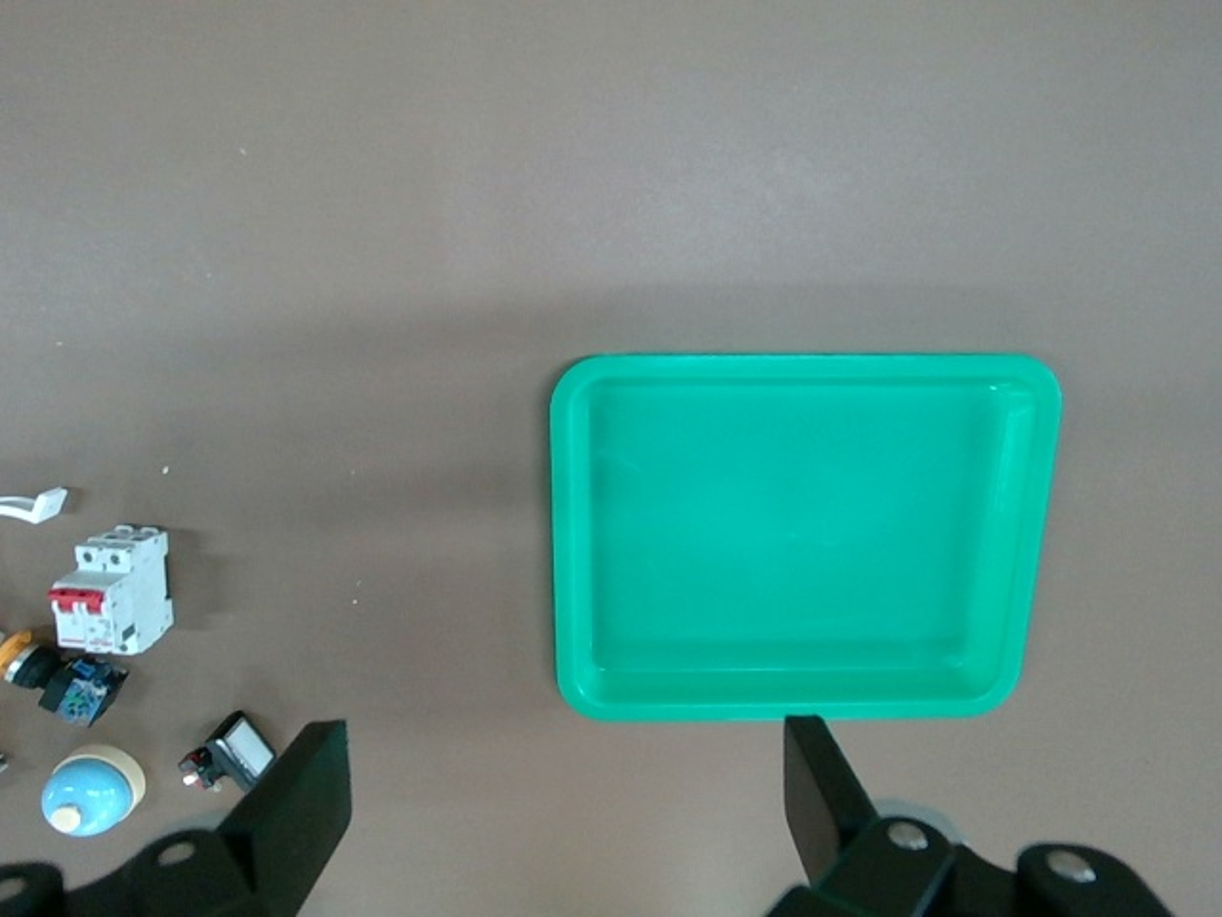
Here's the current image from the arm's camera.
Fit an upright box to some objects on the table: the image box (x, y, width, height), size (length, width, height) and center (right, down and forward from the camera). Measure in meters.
white circuit breaker: [48, 525, 126, 130], [0.076, 0.042, 0.070], [-0.331, 0.088, 0.495] m
green plastic tray: [552, 355, 508, 365], [0.330, 0.257, 0.025], [0.129, 0.057, 0.510] m

